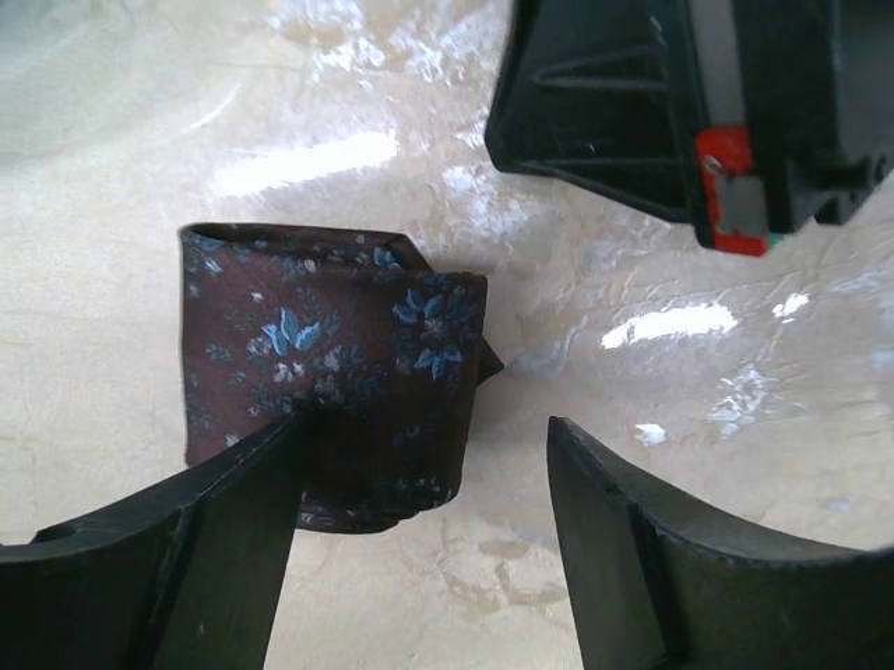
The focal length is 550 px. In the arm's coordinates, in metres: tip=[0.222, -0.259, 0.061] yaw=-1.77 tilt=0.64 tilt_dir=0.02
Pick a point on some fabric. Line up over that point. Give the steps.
Fabric: at (333, 320)
Where the gripper would land: (427, 426)
Offset right in the image ≈ -0.023 m
Offset up in the image ≈ 0.030 m
Image right, in the arm's axes = (cos(yaw), sin(yaw)) = (cos(-1.77), sin(-1.77)) = (-0.198, -0.980)
Image up, in the arm's axes = (-sin(yaw), cos(yaw)) = (0.980, -0.198)
Move = offset right × image right + offset up × image up = -0.023 × (-0.198, -0.980) + 0.030 × (0.980, -0.198) = (0.034, 0.017) m
Goal = tip + move = (0.222, -0.259) + (0.034, 0.017) = (0.256, -0.242) m
Distance to move = √(0.034² + 0.017²) = 0.038 m
Lined up before moving (within 0.02 m)? 0.038 ≥ 0.02, so no
